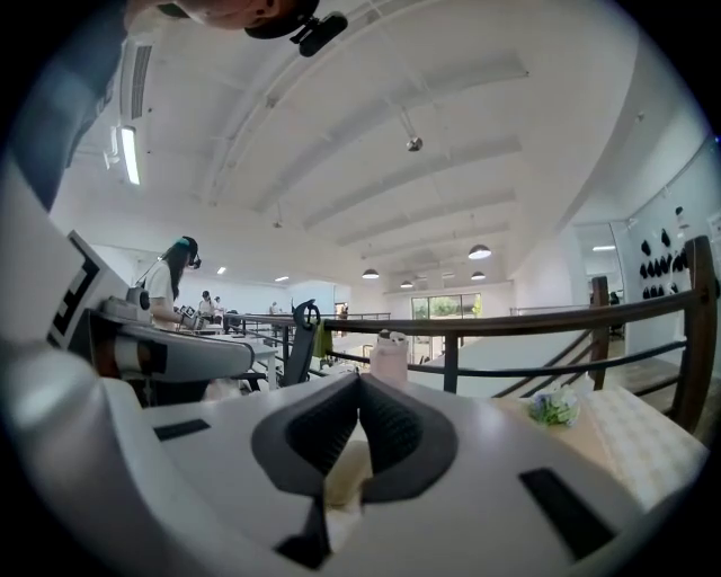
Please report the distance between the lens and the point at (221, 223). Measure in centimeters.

339.1 centimeters

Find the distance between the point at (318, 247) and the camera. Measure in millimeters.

5592 millimeters

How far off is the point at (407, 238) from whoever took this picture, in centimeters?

564.3 centimeters

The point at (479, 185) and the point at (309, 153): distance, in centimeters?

357.1 centimeters

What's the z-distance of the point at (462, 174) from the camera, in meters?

2.765 meters

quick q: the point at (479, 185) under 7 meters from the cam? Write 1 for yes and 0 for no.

1

